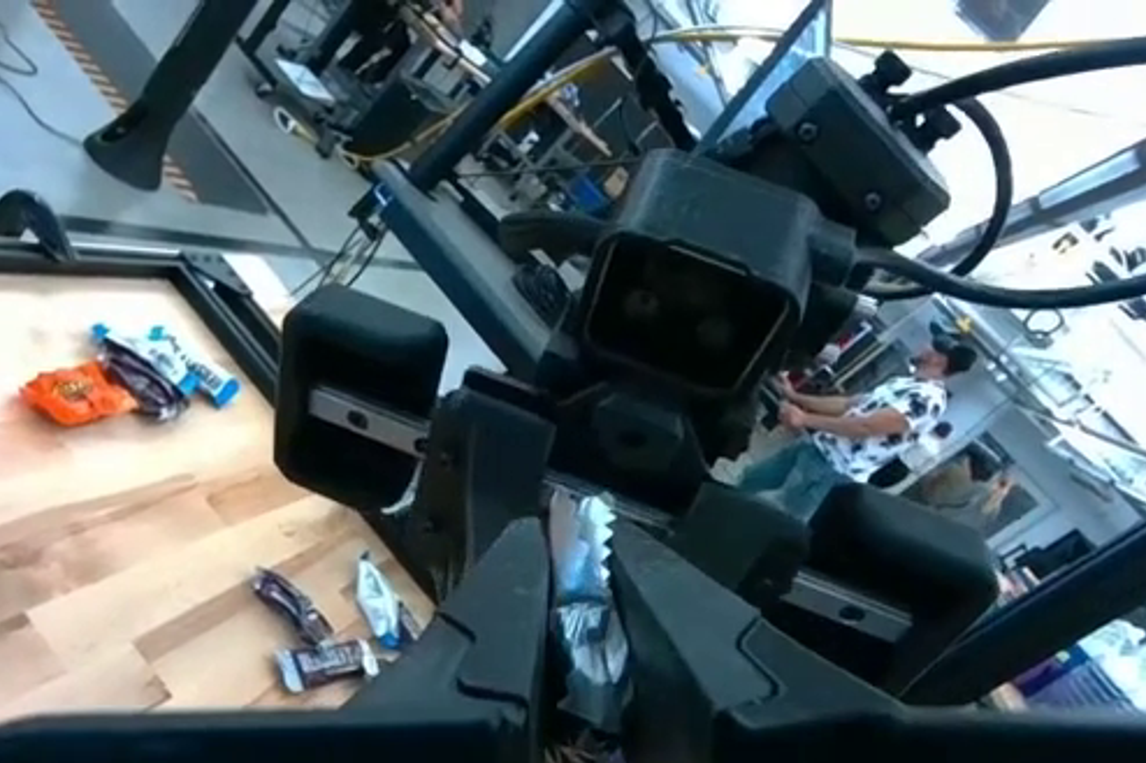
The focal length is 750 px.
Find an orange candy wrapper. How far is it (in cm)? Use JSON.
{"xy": [75, 395], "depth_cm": 53.8}
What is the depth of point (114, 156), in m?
2.51
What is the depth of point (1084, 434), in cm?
371.4
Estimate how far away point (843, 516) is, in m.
0.19
